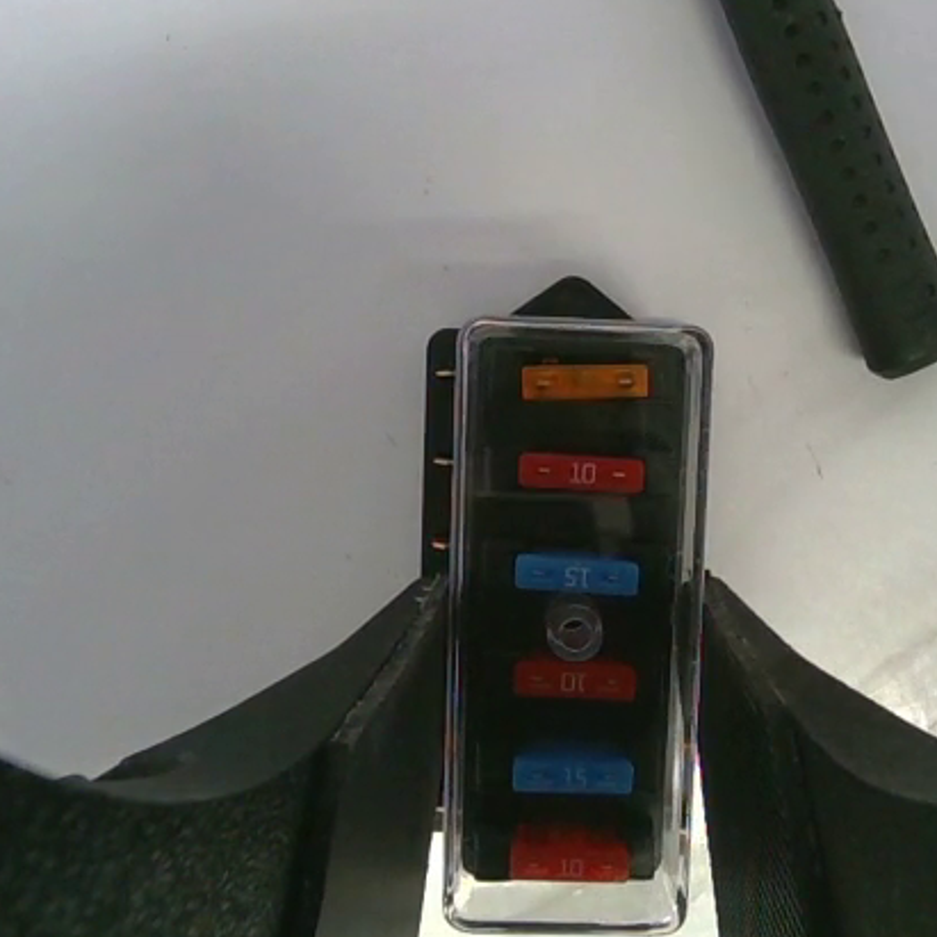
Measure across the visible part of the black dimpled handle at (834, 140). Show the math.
Physical span ≈ 1.8 cm
Edge pixels: (784, 161), (881, 121)
Span in the image = √((881 − 784)² + (161 − 121)²) = 105 px
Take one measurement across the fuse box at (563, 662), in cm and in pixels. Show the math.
Physical span ≈ 9.3 cm
Edge pixels: (553, 928), (578, 319)
Span in the image = √((578 − 553)² + (928 − 319)²) = 610 px
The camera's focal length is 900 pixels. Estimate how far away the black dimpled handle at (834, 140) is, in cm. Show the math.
Depth = focal length × physical span / span in the image = 900 × 1.8 / 105 = 15.4 cm
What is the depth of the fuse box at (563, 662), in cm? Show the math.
Depth = focal length × physical span / span in the image = 900 × 9.3 / 610 = 13.7 cm
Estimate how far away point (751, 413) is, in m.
0.170
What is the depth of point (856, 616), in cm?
17.6
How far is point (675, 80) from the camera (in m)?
0.162
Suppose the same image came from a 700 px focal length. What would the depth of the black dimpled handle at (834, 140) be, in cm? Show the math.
Depth = focal length × physical span / span in the image = 700 × 1.8 / 105 = 12.0 cm
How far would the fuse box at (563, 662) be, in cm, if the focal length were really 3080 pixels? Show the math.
Depth = focal length × physical span / span in the image = 3080 × 9.3 / 610 = 47.0 cm
